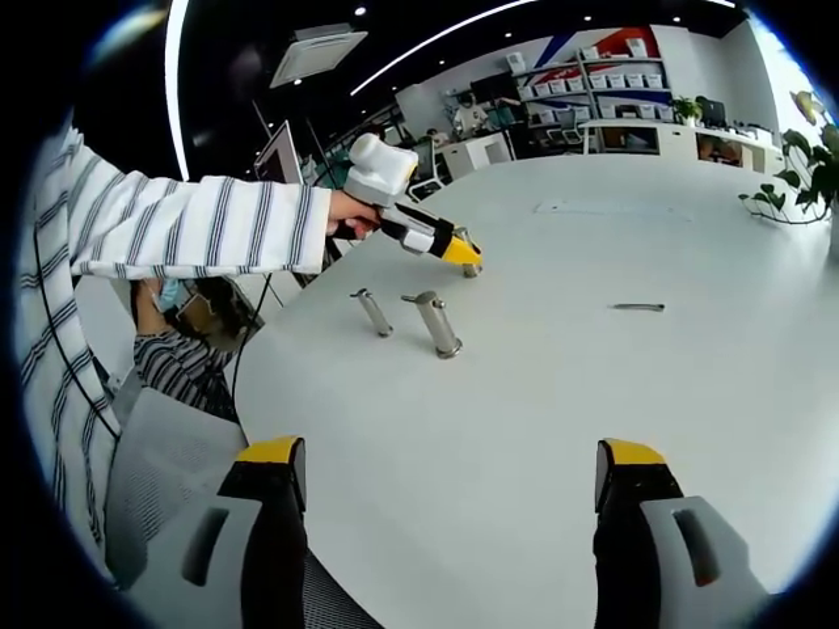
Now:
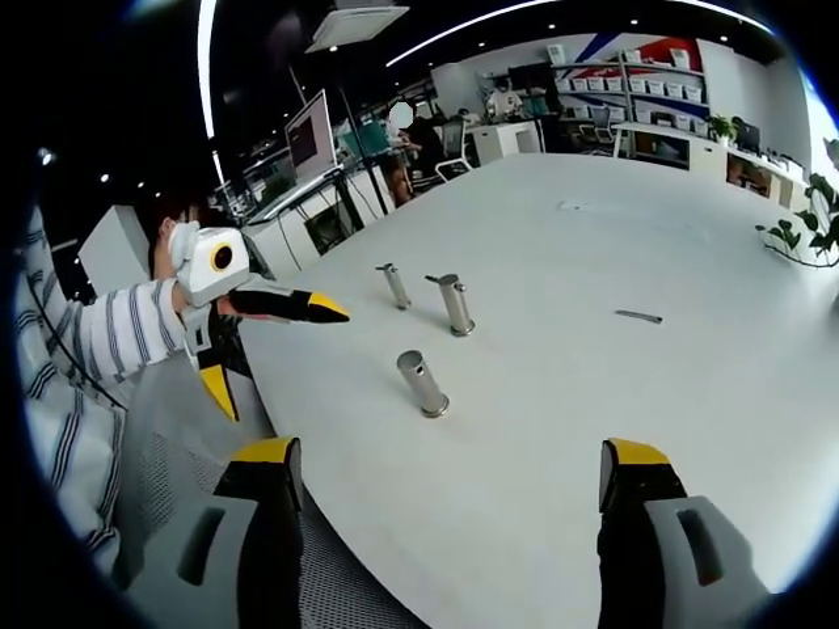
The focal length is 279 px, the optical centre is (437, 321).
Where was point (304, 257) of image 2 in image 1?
[285, 292]
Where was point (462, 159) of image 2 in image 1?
[434, 179]
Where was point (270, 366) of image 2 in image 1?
[255, 408]
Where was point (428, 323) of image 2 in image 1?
[411, 347]
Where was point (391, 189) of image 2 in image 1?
hidden
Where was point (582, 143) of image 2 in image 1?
[551, 147]
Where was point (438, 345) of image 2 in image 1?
[425, 368]
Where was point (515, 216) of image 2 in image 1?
[492, 225]
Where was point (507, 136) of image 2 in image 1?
[477, 151]
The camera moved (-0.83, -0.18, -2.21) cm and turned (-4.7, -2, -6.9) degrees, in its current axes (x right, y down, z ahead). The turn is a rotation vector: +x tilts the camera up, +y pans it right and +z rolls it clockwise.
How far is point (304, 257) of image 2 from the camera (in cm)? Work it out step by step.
Same point in image 1: (285, 292)
Lens distortion: too large to triangulate
Estimated depth ≈ 199.2 cm
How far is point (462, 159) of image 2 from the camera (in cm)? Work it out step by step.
Same point in image 1: (434, 179)
Lens distortion: too large to triangulate
Estimated depth ≈ 210.9 cm
